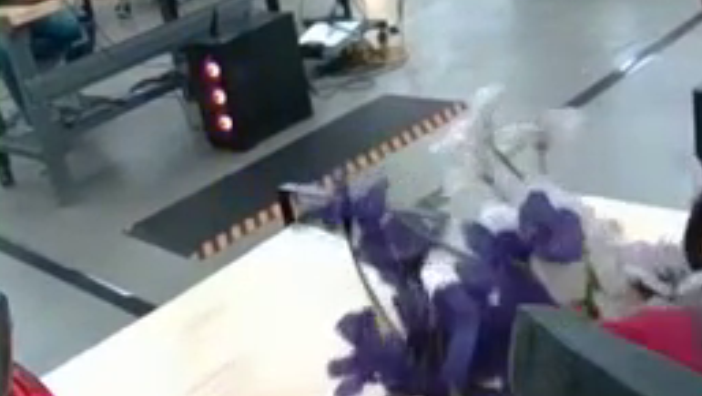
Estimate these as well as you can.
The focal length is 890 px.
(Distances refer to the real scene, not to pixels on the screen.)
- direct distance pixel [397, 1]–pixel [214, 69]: 1.97m
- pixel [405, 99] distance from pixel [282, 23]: 0.63m
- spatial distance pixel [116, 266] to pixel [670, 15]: 2.82m
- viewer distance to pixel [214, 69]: 3.60m
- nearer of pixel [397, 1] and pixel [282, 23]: Pixel [282, 23]
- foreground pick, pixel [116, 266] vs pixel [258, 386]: Pixel [258, 386]
